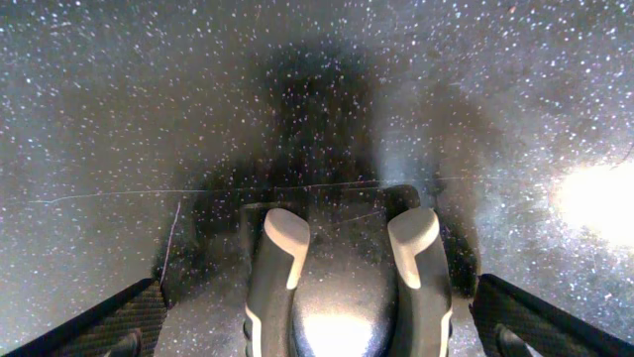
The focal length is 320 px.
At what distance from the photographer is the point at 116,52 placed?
7.4 centimetres

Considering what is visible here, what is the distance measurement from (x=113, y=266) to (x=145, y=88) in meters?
0.05

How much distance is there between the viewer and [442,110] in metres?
0.08

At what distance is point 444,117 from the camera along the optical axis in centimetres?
7.9

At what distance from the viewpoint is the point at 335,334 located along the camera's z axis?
0.10 metres

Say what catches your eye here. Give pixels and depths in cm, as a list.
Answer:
- pliers [284, 260]: 7.4 cm

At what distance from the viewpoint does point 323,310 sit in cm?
9.5

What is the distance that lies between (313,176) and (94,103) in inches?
2.22

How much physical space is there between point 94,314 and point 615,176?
0.14 metres

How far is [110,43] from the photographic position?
74 millimetres

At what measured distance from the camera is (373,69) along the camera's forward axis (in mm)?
76

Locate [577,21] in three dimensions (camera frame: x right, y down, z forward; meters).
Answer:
(0.062, -0.037, 0.074)

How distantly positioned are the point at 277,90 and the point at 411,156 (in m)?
0.04

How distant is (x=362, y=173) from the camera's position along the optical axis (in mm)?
83

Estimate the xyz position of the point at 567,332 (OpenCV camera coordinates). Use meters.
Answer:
(0.050, 0.030, 0.063)
